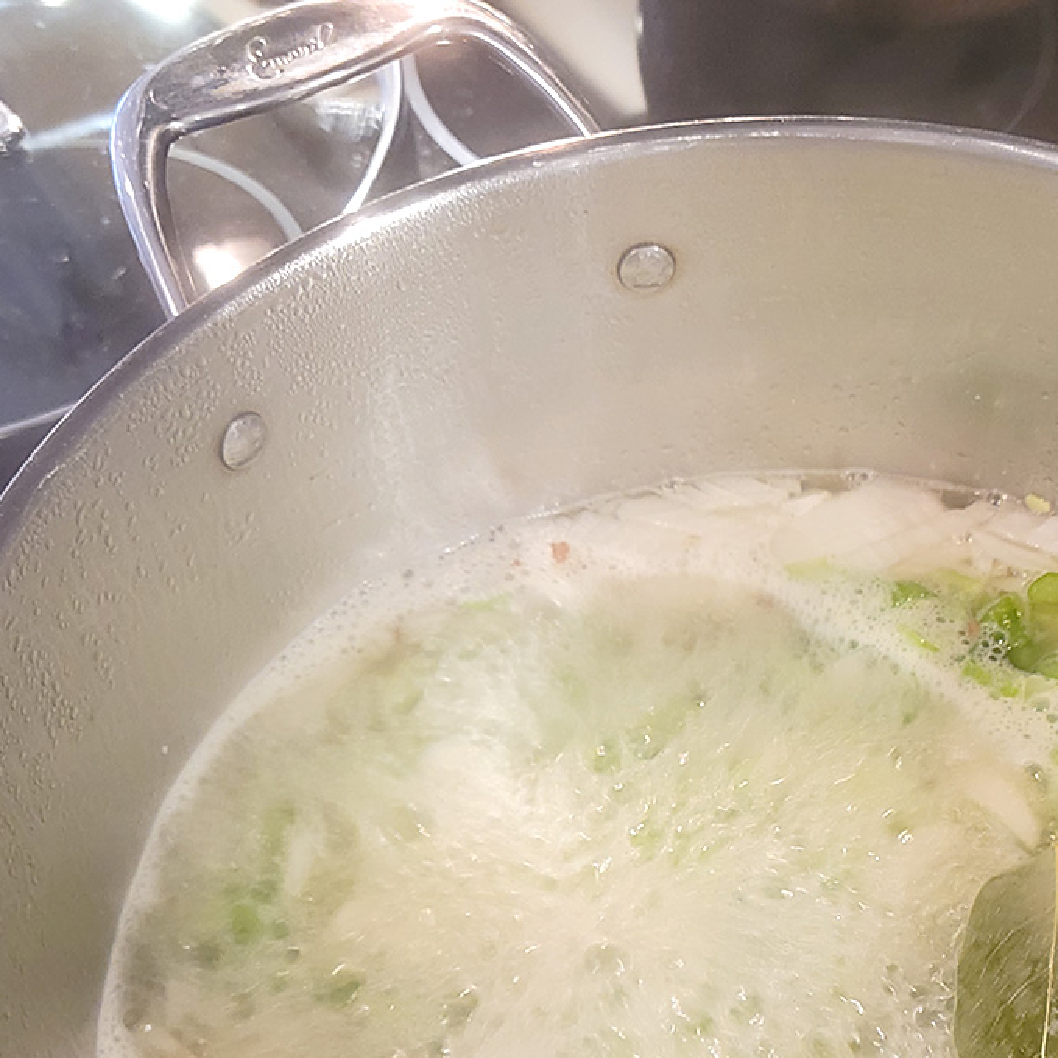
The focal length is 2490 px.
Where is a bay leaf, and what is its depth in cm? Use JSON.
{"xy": [1046, 990], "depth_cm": 42.1}
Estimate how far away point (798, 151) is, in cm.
42.8
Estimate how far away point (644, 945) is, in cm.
43.9
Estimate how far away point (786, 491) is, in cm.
50.1
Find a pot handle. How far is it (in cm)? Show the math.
Position in the image: (290, 75)
Endpoints: (114, 164), (488, 8)
Apparent size = √((488 − 114)² + (164 − 8)²) = 405 px
Physical size ≈ 6.7 cm
Depth = focal length × physical size / apparent size = 2490 × 6.7 / 405 = 41.2 cm
